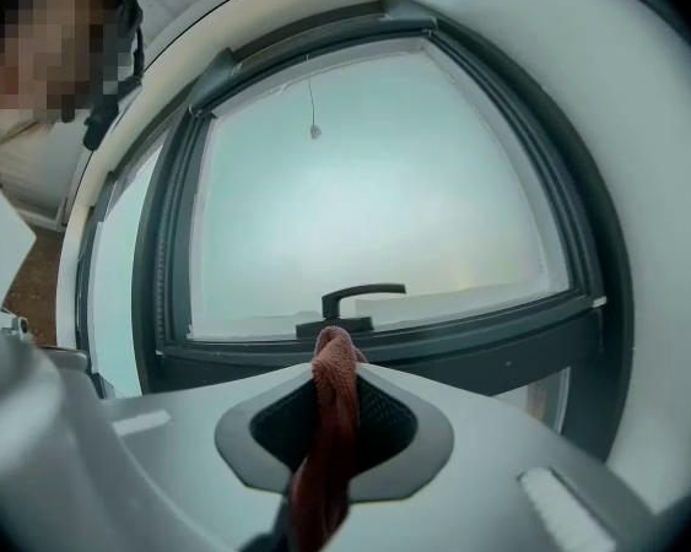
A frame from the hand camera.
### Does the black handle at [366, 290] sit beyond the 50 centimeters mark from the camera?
No.

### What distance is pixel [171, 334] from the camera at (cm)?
Approximately 32.1 centimeters.

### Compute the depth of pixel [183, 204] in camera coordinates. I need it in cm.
38.6 centimeters, roughly.

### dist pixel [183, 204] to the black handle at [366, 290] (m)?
It comes to 0.530 meters.

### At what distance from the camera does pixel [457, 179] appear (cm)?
It's roughly 28.4 centimeters from the lens.

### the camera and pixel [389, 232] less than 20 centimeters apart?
No.

